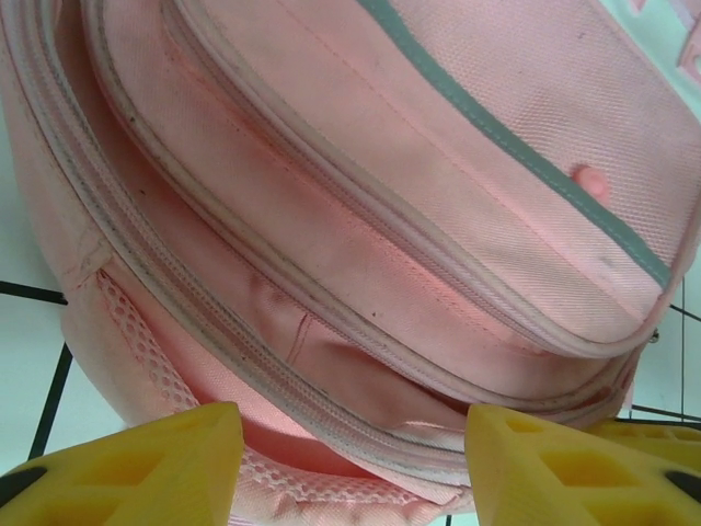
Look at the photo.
Query: the camera and the spot at column 128, row 297 more than 5.4 centimeters apart?
Result: yep
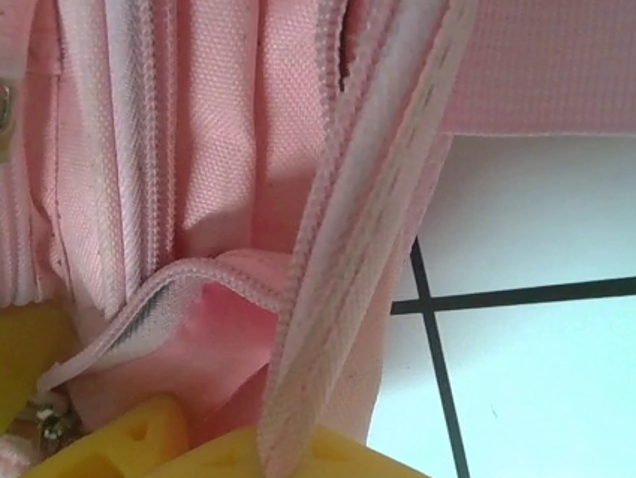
Query: the camera and the spot at column 416, row 279 more than 8 centimeters apart?
Result: yep
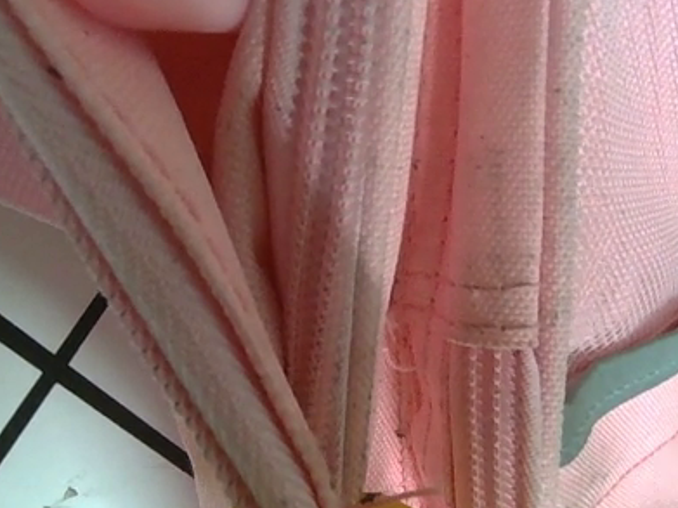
Query: the camera and the spot at column 174, row 260 more than 10 centimeters apart?
Result: nope
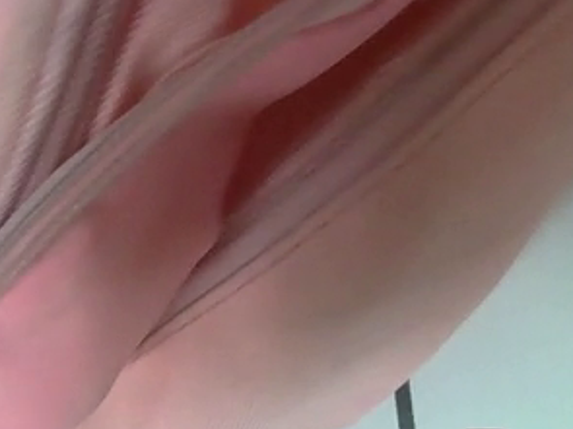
Query: the camera and the spot at column 554, row 362 more than 30 centimeters apart?
Result: nope
